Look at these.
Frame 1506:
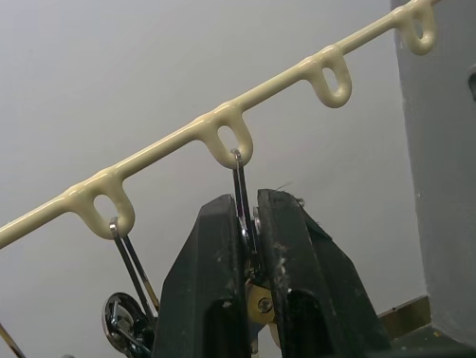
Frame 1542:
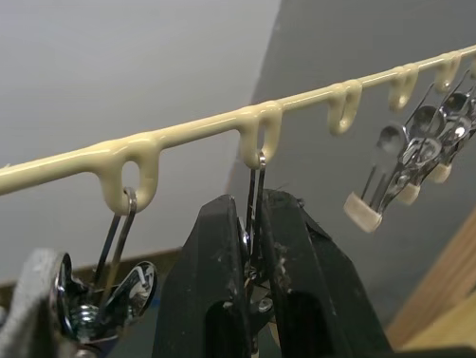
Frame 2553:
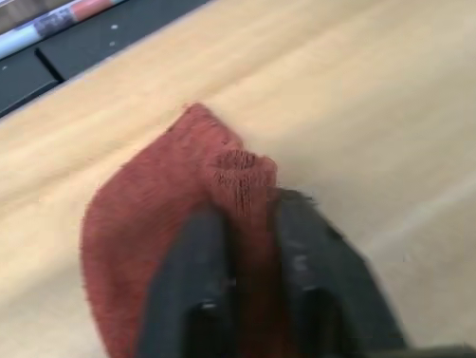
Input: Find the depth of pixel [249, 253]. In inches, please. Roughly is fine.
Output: ~3 inches
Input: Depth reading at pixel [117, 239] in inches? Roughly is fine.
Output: ~4 inches
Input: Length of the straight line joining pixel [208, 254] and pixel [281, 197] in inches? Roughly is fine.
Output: ~1 inch
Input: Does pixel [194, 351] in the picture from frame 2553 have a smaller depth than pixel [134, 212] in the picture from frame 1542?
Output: Yes
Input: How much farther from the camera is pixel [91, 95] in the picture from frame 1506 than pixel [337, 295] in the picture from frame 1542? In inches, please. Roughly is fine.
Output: 21 inches
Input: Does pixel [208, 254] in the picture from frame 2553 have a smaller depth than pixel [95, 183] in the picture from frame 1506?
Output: Yes
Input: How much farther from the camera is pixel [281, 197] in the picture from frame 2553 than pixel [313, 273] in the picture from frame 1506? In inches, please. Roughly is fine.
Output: 1 inch
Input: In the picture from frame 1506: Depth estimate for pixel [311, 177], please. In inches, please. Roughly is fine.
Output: ~31 inches
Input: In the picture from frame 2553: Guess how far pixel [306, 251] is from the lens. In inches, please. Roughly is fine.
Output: ~3 inches
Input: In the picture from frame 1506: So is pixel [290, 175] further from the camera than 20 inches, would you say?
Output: Yes
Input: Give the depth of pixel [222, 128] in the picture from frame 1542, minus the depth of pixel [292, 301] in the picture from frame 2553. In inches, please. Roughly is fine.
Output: 1 inch
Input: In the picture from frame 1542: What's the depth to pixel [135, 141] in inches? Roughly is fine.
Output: ~3 inches
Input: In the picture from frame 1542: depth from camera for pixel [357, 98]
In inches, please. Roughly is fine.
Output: ~5 inches
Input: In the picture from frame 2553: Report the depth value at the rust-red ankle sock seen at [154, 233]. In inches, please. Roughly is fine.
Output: ~4 inches
